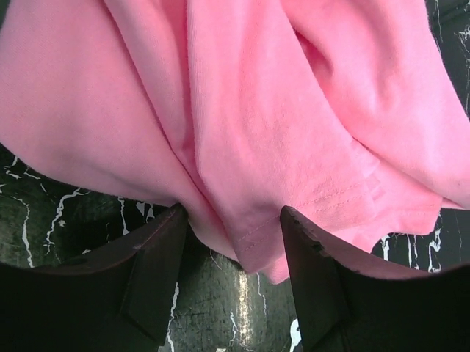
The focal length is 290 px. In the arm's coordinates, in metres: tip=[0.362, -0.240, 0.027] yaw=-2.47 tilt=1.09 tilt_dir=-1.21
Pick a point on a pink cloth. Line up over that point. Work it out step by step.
Pink cloth: at (236, 110)
Where the gripper would land: (232, 215)
Gap right in the picture ~ -0.012 m
Gap up in the picture ~ 0.048 m
Picture right, in the arm's axes = (cos(yaw), sin(yaw)) = (cos(-2.47), sin(-2.47)) = (-0.783, -0.622)
Picture up, in the arm's axes = (-sin(yaw), cos(yaw)) = (0.622, -0.783)
Move = gap right * picture right + gap up * picture up = -0.012 * (-0.783, -0.622) + 0.048 * (0.622, -0.783) = (0.039, -0.030) m
Goal = tip + move = (0.362, -0.240) + (0.039, -0.030) = (0.401, -0.270) m
Length of the move = sqrt(0.039**2 + (-0.030)**2) = 0.049 m
Lined up to begin with (within 0.02 m)? 0.049 >= 0.02, so no
